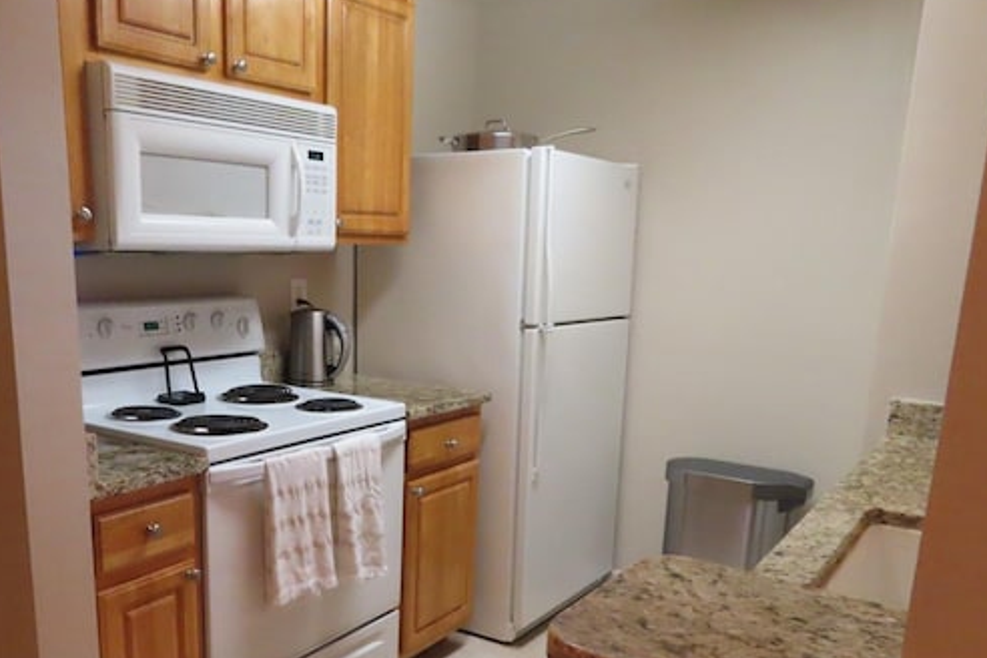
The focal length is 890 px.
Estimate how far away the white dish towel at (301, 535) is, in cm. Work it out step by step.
Opposite edges: (295, 451), (302, 597)
Real size ≈ 35.6 cm
Size in pixels = √((302 − 295)² + (597 − 451)²) = 146 px
Distance = focal length × real size / size in pixels = 890 × 35.6 / 146 = 217.0 cm
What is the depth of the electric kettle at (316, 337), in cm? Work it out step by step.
Opposite edges: (303, 299), (303, 386)
Real size ≈ 28.6 cm
Size in pixels = 386 − 299 = 87 px
Distance = focal length × real size / size in pixels = 890 × 28.6 / 87 = 292.6 cm
